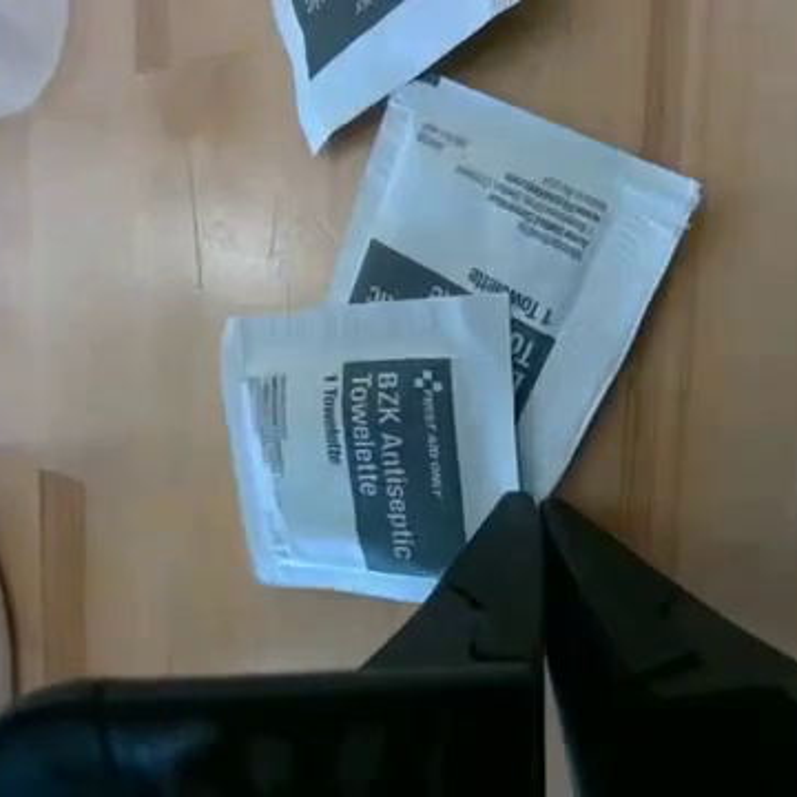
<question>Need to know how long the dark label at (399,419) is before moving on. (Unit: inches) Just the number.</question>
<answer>1.4</answer>
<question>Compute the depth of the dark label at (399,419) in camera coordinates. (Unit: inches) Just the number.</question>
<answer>4.6</answer>
